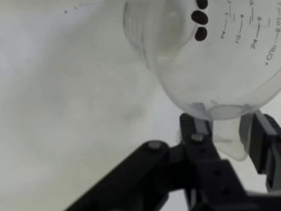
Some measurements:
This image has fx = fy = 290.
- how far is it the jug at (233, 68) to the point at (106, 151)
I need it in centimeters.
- About 12.0cm
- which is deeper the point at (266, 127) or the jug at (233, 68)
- The jug at (233, 68)
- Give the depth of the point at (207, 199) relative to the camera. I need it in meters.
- About 0.086m
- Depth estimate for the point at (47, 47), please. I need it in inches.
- About 7.8in
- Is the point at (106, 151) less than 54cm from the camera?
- Yes
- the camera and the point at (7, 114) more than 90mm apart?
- Yes
